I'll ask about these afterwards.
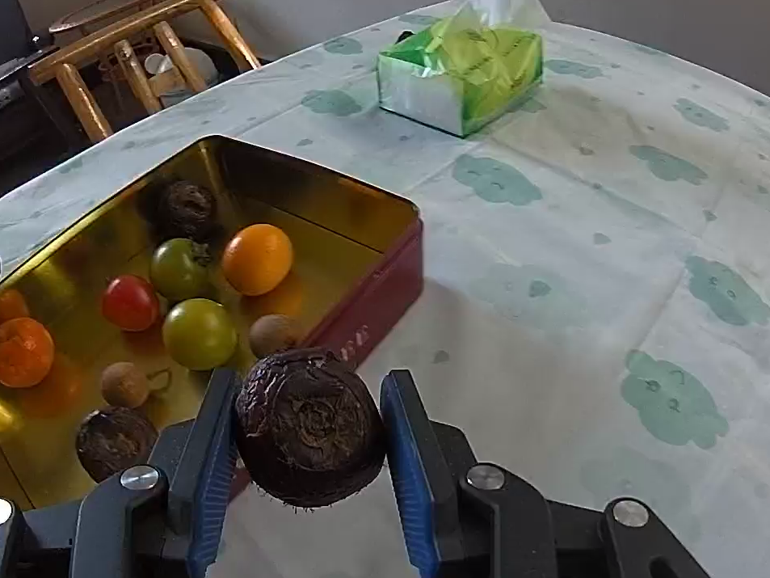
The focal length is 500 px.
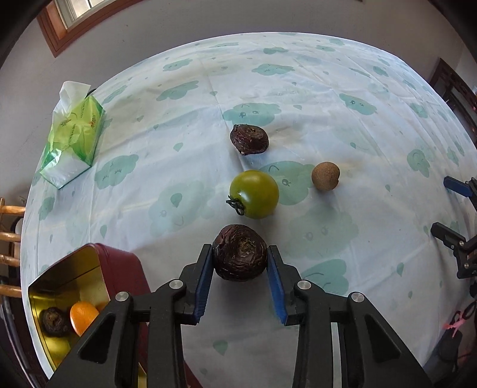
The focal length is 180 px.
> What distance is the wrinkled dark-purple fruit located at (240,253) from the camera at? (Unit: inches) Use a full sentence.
In this image, the depth of the wrinkled dark-purple fruit located at (240,253) is roughly 4.1 in.
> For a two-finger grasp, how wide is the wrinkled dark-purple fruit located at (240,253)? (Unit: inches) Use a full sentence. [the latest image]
To grasp the wrinkled dark-purple fruit located at (240,253), the gripper must open about 1.3 in.
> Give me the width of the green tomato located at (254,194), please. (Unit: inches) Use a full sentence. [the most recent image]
The true width of the green tomato located at (254,194) is 1.4 in.
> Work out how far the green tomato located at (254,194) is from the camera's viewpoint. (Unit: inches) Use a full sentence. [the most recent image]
The camera is separated from the green tomato located at (254,194) by 4.9 in.
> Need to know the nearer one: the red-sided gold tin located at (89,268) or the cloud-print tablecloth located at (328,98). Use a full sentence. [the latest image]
Of the red-sided gold tin located at (89,268) and the cloud-print tablecloth located at (328,98), the shallower in depth is the red-sided gold tin.
